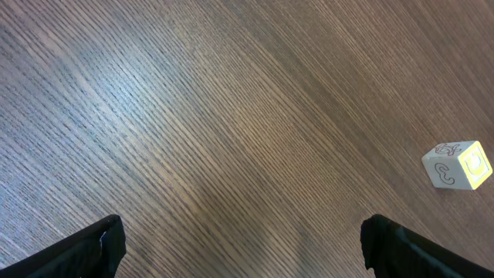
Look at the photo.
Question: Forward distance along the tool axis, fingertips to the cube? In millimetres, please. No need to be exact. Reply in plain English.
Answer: The cube: 95 millimetres.

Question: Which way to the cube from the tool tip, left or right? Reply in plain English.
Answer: right

